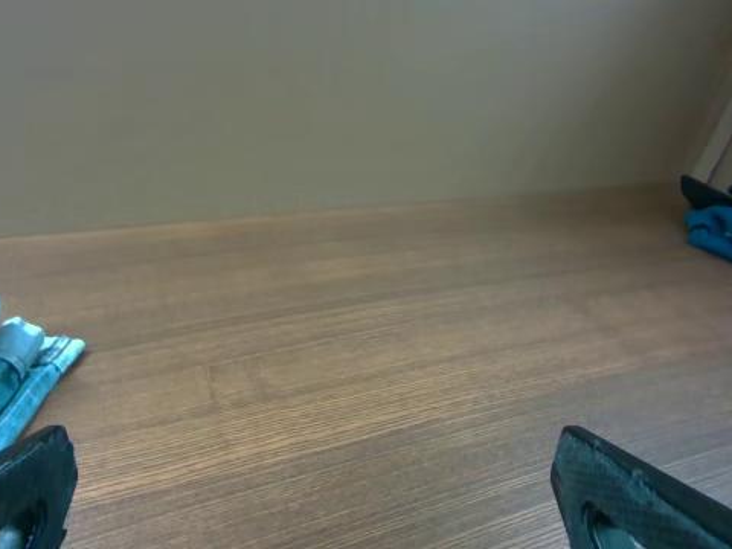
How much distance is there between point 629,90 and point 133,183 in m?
0.747

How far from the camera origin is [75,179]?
51.6 cm

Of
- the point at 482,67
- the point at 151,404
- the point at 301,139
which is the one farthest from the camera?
the point at 482,67

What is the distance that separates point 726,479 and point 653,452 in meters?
0.042

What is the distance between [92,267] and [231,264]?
0.456ft

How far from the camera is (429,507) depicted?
0.294m

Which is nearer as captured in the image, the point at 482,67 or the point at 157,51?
the point at 157,51

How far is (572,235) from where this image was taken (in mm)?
688

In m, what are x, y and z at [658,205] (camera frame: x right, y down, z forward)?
(0.470, -0.112, 0.845)

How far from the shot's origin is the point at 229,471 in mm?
294

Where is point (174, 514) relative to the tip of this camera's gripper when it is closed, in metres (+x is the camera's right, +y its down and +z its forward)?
(-0.096, 0.099, 0.169)

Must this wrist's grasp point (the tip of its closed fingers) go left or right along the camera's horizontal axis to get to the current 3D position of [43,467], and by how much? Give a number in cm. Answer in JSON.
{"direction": "left", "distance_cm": 4.5}

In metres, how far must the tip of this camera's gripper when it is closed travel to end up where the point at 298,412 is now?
0.260

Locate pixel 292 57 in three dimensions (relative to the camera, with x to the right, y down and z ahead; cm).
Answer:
(-8.5, -24.6, 55.4)

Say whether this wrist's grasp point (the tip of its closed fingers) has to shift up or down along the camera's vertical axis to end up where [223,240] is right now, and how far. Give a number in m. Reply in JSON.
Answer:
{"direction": "up", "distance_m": 0.074}

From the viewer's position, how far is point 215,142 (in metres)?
0.564

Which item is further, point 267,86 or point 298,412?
point 267,86

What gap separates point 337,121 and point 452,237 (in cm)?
20.4

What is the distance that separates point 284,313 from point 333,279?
0.081 m

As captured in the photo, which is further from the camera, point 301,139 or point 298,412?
point 301,139

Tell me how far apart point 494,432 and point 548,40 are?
568 mm

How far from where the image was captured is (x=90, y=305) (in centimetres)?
41.9

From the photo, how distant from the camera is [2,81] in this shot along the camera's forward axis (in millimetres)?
443

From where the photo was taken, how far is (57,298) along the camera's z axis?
1.392ft

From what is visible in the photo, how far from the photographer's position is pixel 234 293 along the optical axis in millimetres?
465

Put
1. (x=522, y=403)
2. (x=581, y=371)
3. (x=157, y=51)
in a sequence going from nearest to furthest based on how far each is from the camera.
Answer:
(x=522, y=403) → (x=581, y=371) → (x=157, y=51)

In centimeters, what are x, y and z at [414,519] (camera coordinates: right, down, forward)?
(2.7, 14.0, 28.5)
